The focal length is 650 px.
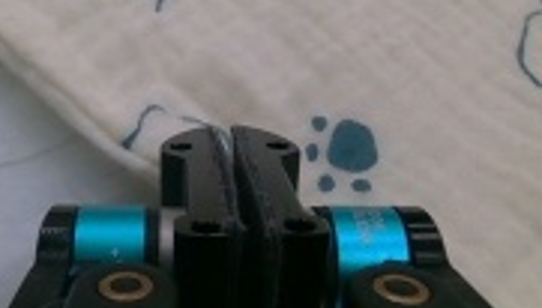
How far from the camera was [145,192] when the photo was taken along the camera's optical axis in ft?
0.33

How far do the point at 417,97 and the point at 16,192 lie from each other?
0.08m

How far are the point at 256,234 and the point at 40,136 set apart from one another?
0.179 feet

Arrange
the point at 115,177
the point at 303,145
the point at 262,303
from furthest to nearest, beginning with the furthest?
the point at 303,145 > the point at 115,177 > the point at 262,303

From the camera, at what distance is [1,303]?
10.2 cm

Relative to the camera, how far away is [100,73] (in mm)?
111

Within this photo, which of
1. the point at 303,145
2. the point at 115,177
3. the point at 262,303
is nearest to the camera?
the point at 262,303

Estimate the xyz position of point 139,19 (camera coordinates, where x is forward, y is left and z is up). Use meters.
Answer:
(0.123, 0.025, 0.026)

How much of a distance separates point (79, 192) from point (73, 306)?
38mm

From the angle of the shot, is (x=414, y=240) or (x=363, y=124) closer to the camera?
(x=414, y=240)

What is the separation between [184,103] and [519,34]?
0.08 metres

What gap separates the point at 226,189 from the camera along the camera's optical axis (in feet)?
0.28

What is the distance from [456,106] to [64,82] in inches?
3.08

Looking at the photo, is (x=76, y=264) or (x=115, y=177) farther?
(x=115, y=177)

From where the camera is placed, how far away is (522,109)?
14.1 cm

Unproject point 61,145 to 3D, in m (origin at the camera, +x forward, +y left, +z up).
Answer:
(0.108, 0.036, 0.002)

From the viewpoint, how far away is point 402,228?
0.279ft

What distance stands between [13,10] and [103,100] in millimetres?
31

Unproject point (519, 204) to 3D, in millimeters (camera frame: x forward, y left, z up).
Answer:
(129, -45, -9)

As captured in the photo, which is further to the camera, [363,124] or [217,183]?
[363,124]

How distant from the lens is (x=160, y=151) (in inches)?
3.63

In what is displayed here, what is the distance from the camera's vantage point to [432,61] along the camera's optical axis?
0.14 metres

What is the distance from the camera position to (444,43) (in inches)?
5.80
